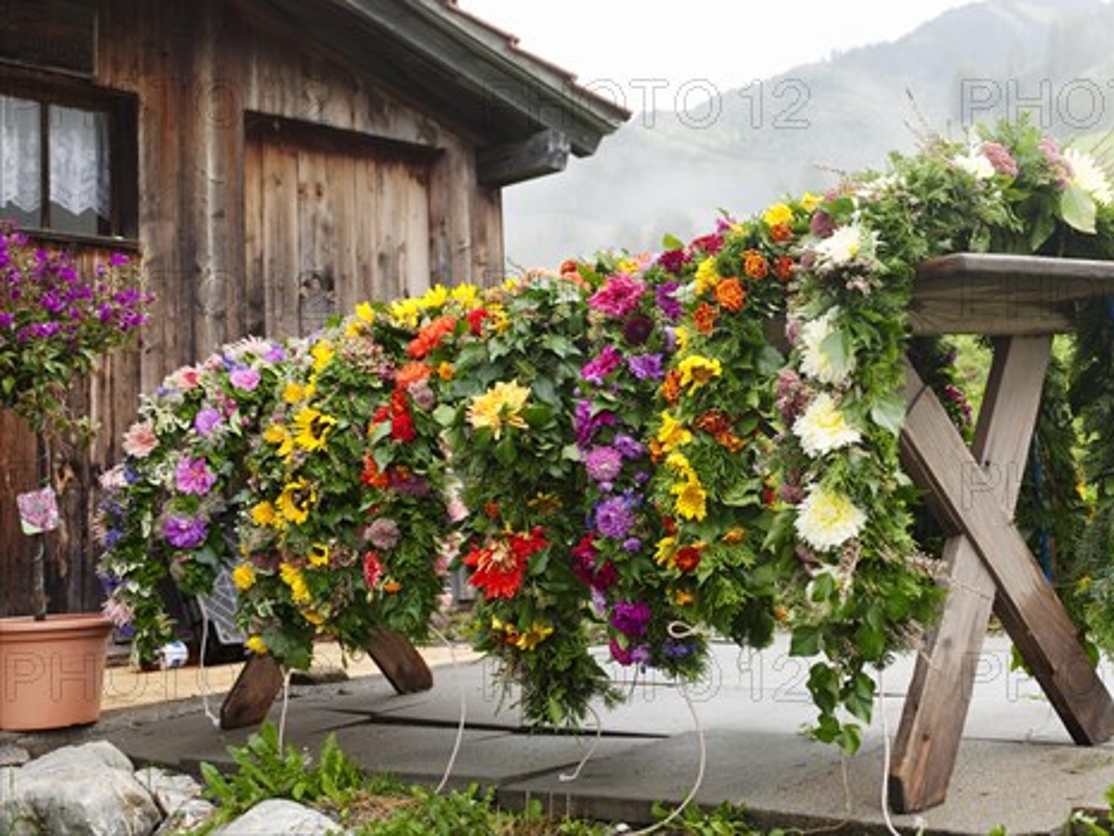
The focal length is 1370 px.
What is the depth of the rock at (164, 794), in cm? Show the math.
Edges: (140, 767), (175, 813)
Real size ≈ 16.6 cm
Size in pixels = sqrt((175 - 140)^2 + (813 - 767)^2) = 58 px
Distance = focal length * real size / size in pixels = 1370 * 16.6 / 58 = 392.1 cm
